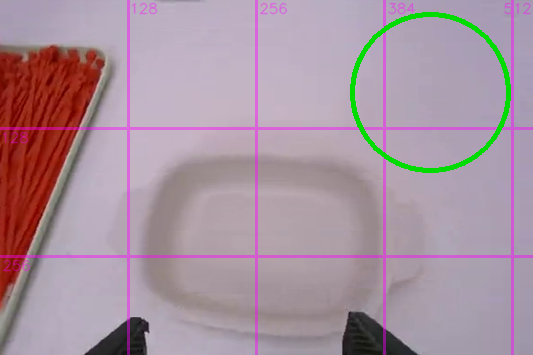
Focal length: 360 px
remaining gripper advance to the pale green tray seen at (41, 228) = 8.5 inches
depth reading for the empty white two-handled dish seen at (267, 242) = 12.1 inches
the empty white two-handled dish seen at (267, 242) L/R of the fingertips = right
